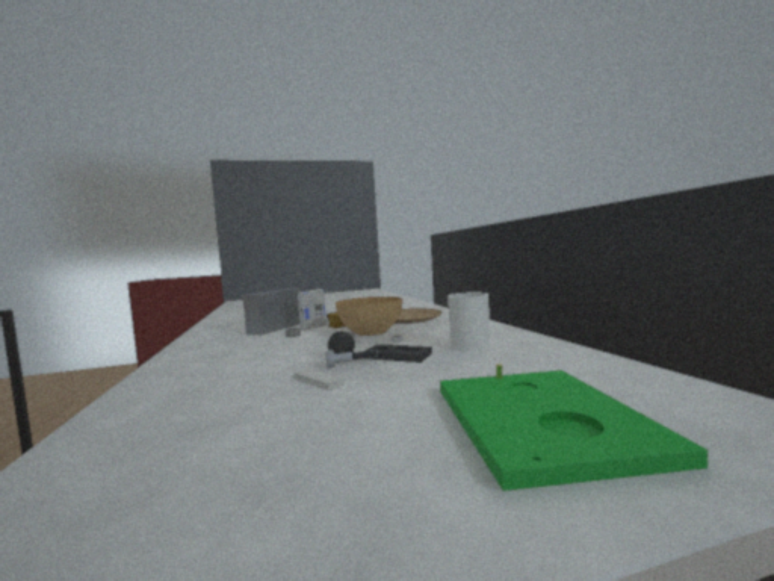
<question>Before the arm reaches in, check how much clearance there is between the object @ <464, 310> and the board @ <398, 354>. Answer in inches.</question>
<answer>1.5</answer>
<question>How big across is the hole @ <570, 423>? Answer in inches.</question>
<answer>1.7</answer>
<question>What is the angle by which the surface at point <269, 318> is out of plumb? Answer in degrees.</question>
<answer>0</answer>
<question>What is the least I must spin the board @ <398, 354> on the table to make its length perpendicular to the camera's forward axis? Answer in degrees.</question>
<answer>25</answer>
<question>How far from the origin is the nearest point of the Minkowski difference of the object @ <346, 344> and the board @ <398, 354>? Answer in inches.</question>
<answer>0.5</answer>
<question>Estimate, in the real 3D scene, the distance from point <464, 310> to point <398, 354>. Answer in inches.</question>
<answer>4.5</answer>
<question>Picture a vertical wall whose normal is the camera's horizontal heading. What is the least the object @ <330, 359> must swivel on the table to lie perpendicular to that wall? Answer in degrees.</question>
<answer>78</answer>
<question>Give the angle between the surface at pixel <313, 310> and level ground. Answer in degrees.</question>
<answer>90</answer>
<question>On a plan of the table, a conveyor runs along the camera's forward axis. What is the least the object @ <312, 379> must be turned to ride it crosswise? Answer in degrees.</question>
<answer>45</answer>
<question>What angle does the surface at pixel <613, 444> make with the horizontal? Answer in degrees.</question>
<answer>0</answer>
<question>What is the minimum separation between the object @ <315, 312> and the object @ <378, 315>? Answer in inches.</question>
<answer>3.2</answer>
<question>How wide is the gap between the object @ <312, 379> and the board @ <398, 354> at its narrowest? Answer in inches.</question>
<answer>3.5</answer>
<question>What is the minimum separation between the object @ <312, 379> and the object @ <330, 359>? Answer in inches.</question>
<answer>1.0</answer>
